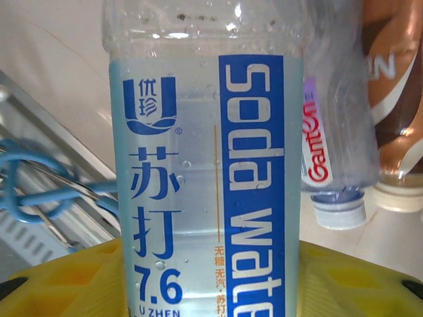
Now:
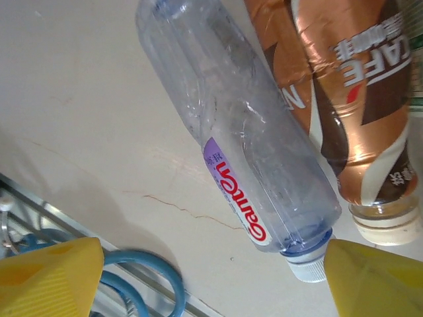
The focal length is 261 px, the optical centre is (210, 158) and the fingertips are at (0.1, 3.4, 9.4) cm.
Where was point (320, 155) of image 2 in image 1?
[371, 127]
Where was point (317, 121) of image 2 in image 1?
[398, 93]
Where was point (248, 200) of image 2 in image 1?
[323, 142]
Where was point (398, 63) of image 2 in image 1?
out of view
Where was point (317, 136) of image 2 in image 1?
[388, 107]
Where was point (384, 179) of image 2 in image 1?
out of view
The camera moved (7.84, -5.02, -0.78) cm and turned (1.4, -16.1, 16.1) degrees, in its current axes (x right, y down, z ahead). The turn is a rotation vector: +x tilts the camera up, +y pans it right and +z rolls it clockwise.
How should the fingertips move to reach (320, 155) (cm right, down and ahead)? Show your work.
Match in image 1: (371, 127)
Lens distortion: small
Corrected for the turn = (371, 127) rotated by (-1.4, 16.1, -16.1) degrees = (475, 60)
Shift in x = 475 - 320 = 155 px
Pixels from centre = 475 - 210 = 265 px
Depth = (focal length * move right - pixels from centre * move ahead) / shift = (261 * 7.84 - 265 * (-0.78)) / 155 = (2046.24 - (-206.7)) / 155 = 2252.94 / 155 = 14.5 cm
Right of the camera = (x - centre x) * depth / focal length = (320 - 210) * 14.5 / 261 = 6.1 cm
Down from the camera = (y - centre y) * depth / focal length = (155 - 158) * 14.5 / 261 = -0.2 cm
From the fingertips = (right, down, depth) - fingertips = (6.1, -0.2, 14.5) - (0.1, 3.4, 9.4) = (6.0, -3.6, 5.1) cm
Is that point where the fingertips would close? no
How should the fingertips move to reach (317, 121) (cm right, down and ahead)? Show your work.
Match in image 1: (398, 93)
Lens distortion: small
Corrected for the turn = (398, 93) rotated by (-1.4, 16.1, -16.1) degrees = (502, 6)
Shift in x = 502 - 317 = 185 px
Pixels from centre = 502 - 210 = 292 px
Depth = (focal length * move right - pixels from centre * move ahead) / shift = (261 * 7.84 - 292 * (-0.78)) / 185 = (2046.24 - (-227.76)) / 185 = 2274 / 185 = 12.3 cm
Right of the camera = (x - centre x) * depth / focal length = (317 - 210) * 12.3 / 261 = 5.0 cm
Down from the camera = (y - centre y) * depth / focal length = (121 - 158) * 12.3 / 261 = -1.7 cm
From the fingertips = (right, down, depth) - fingertips = (5.0, -1.7, 12.3) - (0.1, 3.4, 9.4) = (4.9, -5.1, 2.9) cm
Is that point where the fingertips would close? no
